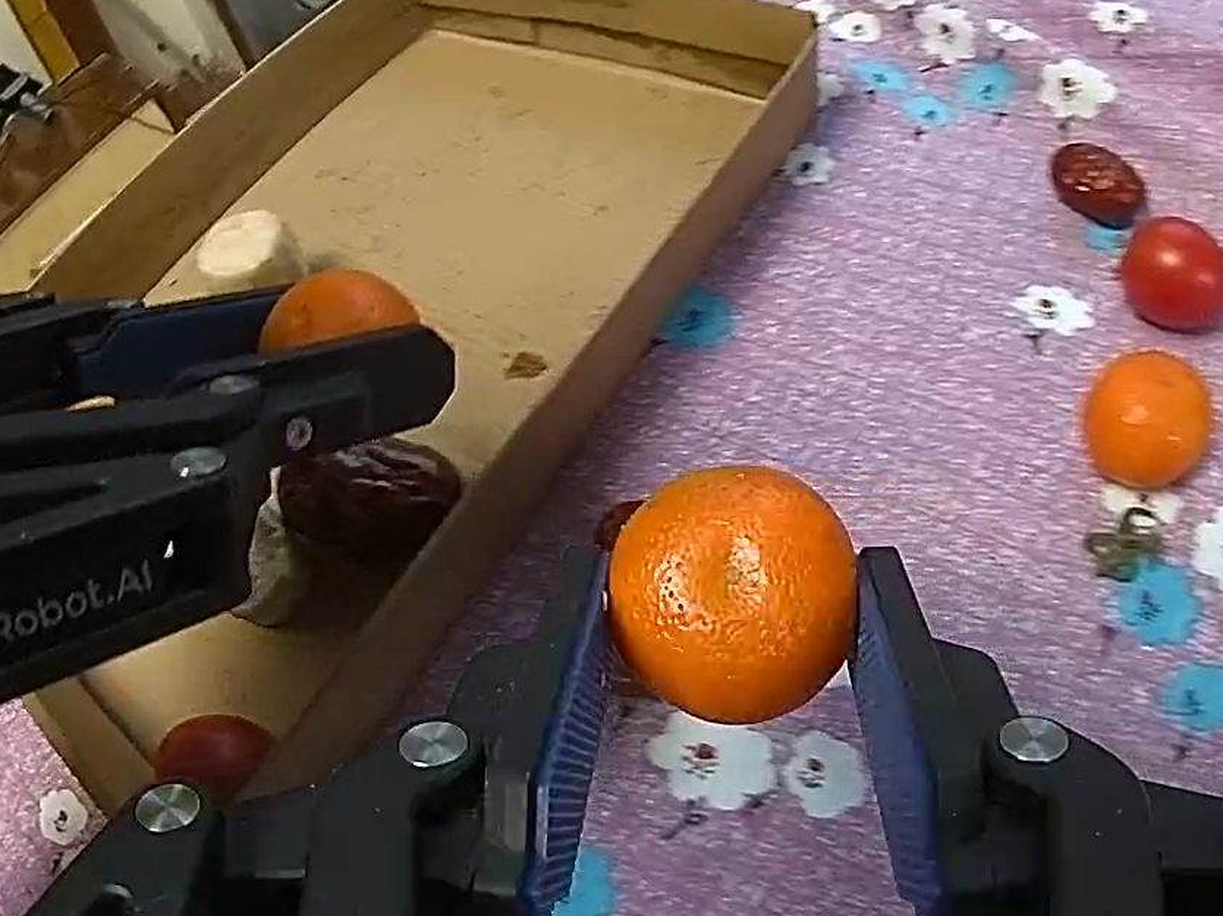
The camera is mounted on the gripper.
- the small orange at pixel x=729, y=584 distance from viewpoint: 10 centimeters.
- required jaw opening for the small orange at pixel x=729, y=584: 3 centimeters.
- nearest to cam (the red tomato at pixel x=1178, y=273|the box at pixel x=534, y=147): The red tomato.
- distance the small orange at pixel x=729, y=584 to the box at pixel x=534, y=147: 24 centimeters.
